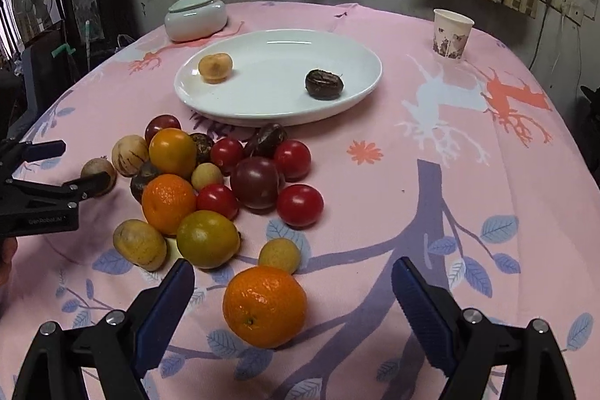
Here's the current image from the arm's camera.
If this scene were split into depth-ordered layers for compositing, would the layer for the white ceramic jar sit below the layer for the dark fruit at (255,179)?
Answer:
yes
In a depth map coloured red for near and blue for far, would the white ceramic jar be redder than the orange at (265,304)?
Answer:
no
